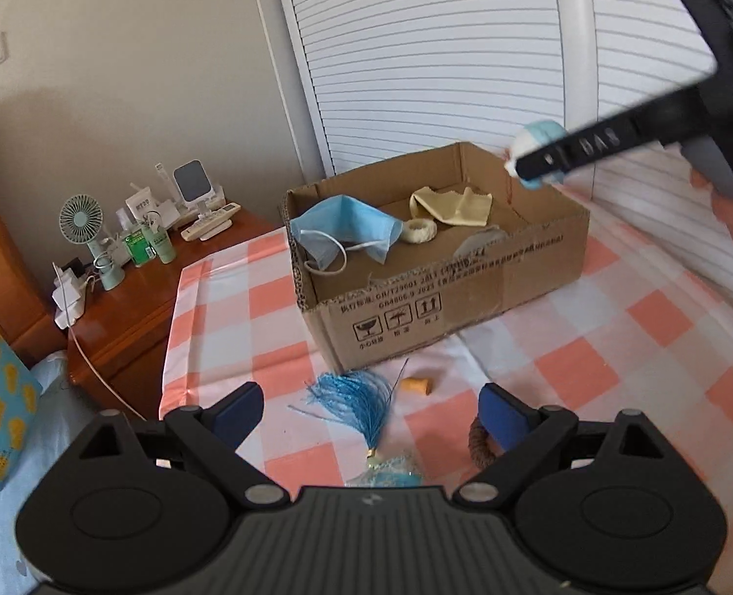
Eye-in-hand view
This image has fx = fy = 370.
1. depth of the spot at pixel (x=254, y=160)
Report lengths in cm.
The spot at pixel (x=254, y=160) is at a depth of 95.4 centimeters.
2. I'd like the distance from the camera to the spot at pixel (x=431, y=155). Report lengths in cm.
From the viewpoint of this photo, the spot at pixel (x=431, y=155) is 45.5 centimeters away.
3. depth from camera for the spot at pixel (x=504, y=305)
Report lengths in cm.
The distance between the lens and the spot at pixel (x=504, y=305) is 29.6 centimeters.
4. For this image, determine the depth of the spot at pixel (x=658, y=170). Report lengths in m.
The distance from the camera to the spot at pixel (x=658, y=170) is 0.340 meters.
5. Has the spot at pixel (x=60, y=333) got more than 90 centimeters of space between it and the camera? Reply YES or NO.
NO
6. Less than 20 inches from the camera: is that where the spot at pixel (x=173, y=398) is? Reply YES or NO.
YES
